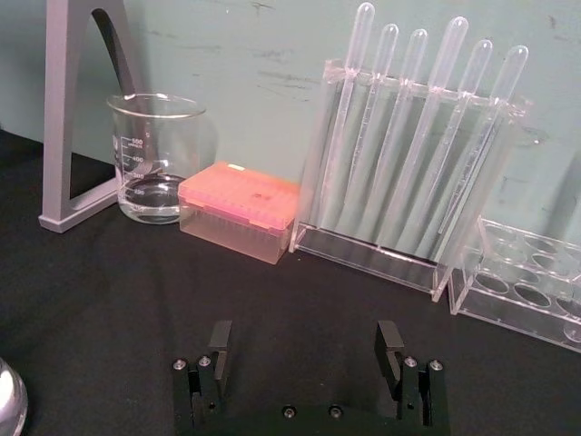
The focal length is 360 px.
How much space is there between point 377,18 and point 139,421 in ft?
1.177

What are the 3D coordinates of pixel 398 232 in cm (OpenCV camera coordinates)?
(12.4, 1.7, 39.9)

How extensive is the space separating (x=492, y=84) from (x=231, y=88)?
25.7 cm

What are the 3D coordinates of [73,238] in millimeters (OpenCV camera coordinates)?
(-205, 19, 338)

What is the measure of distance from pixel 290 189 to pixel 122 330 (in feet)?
0.685

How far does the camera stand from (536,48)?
0.291 metres

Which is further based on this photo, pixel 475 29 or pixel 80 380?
pixel 475 29

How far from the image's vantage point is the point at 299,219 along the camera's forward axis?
366mm

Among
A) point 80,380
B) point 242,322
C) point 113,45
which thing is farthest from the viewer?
point 113,45

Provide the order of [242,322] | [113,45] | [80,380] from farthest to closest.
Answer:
[113,45] > [242,322] > [80,380]

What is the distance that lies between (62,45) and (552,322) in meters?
0.481

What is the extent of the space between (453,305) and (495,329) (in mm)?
39

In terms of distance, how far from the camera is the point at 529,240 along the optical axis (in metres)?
0.344

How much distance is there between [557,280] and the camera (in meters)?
0.291

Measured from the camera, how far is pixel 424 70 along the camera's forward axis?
1.059 ft

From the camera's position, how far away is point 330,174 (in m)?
0.392

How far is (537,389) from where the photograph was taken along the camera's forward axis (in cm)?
26.5

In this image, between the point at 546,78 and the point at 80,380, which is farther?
the point at 546,78

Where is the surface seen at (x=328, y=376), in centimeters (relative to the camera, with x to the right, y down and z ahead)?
(2.8, 11.1, 25.0)

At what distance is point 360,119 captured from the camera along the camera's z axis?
357 mm

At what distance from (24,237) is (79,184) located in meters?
0.116

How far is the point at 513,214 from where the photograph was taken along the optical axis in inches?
13.87

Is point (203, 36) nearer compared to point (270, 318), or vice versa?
point (270, 318)
